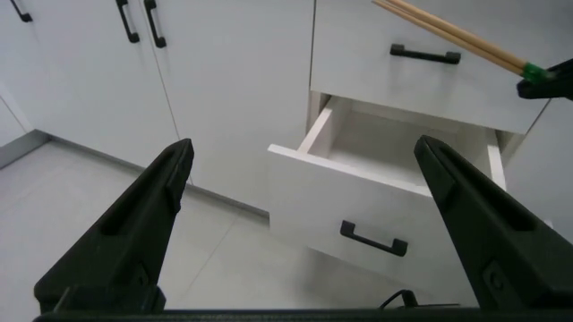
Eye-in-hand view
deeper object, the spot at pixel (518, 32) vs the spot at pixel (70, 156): The spot at pixel (70, 156)
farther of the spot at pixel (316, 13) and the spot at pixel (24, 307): The spot at pixel (24, 307)
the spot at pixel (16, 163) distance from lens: 44.3 in
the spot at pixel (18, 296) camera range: 30.8 in
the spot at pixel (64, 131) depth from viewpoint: 41.4 in
